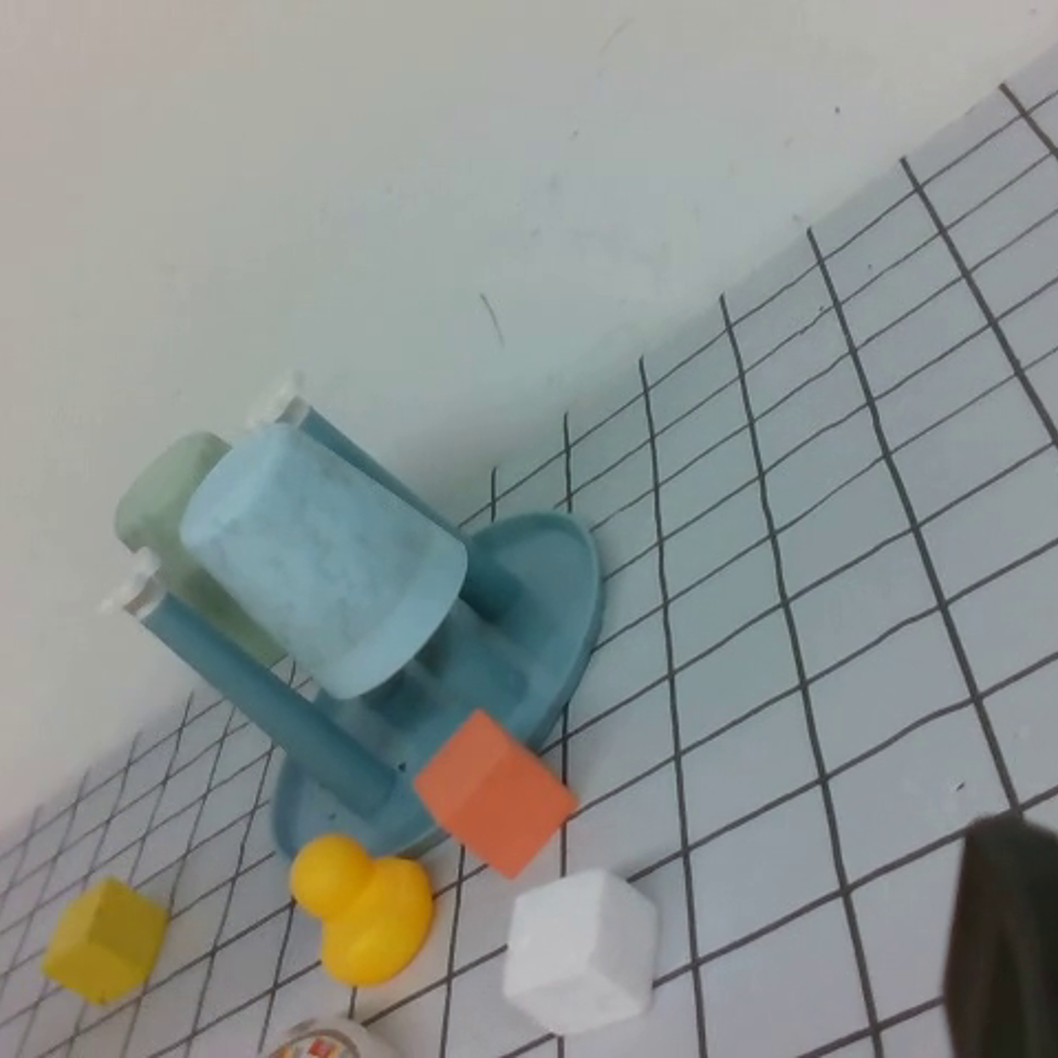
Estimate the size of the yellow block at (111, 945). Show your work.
True span ≈ 4.6 cm
Endpoints: (61, 916), (151, 968)
Span in the image = √((151 - 61)² + (968 - 916)²) = 104 px
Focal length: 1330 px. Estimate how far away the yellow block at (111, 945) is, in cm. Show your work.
Distance from the camera = focal length · true span / span in the image = 1330 · 4.6 / 104 = 58.8 cm
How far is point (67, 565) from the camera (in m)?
0.692
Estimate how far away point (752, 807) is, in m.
0.362
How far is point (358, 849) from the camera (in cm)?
43.5
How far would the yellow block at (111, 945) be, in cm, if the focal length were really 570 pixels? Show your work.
Distance from the camera = focal length · true span / span in the image = 570 · 4.6 / 104 = 25.2 cm
